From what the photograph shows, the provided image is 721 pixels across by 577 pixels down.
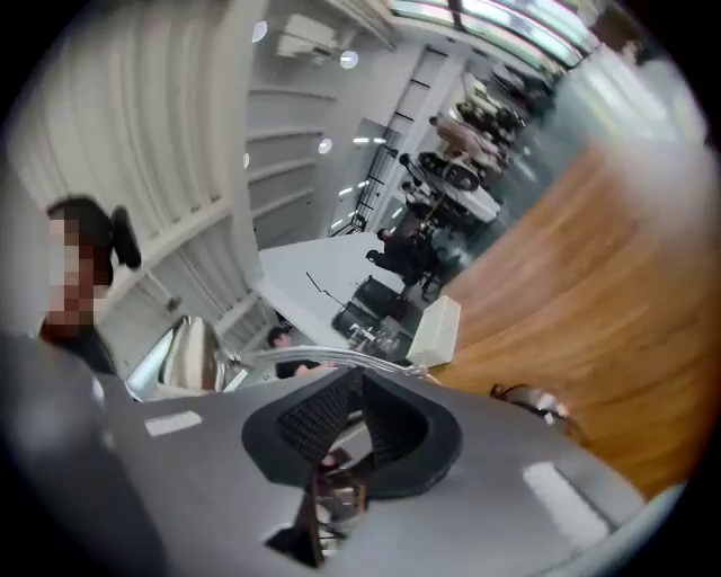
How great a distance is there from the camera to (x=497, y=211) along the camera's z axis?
163.2cm

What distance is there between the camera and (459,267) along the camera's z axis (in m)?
1.996

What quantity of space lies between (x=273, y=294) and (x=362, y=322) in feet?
4.914

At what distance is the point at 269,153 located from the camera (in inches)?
156.97

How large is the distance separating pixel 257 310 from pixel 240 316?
730mm

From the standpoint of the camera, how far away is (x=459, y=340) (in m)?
0.458

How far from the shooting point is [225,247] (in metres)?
1.768

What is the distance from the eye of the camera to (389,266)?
7.578 feet

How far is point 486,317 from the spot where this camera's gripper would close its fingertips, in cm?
47.3

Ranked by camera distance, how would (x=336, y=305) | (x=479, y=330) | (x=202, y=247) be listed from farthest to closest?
(x=336, y=305) → (x=202, y=247) → (x=479, y=330)

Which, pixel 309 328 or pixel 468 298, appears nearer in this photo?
pixel 468 298

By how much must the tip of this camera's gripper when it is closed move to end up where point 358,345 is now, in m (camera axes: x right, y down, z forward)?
(0.015, 0.577, 1.606)

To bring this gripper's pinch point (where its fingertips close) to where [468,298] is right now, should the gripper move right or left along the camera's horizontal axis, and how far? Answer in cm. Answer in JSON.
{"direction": "right", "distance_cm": 41.0}

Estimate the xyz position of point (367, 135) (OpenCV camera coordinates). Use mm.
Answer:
(345, -5234, 4833)

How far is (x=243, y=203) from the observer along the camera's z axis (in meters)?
1.397

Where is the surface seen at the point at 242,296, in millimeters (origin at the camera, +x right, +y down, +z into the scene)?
(-2003, 209, 2629)

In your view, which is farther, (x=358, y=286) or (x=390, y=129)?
(x=390, y=129)

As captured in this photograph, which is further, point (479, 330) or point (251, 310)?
point (251, 310)

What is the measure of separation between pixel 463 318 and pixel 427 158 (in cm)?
201.5

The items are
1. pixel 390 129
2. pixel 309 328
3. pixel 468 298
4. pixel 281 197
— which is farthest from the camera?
pixel 281 197

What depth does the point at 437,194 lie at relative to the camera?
6.739ft

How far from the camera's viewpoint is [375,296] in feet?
10.636

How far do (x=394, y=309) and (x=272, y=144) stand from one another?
5.598m

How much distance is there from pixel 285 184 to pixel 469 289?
6623mm

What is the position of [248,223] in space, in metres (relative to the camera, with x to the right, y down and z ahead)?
(-1.197, -0.670, 1.615)

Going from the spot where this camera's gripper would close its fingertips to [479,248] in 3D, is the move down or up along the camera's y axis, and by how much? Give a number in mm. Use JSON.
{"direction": "up", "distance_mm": 483}

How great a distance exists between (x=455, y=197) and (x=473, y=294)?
1885 mm
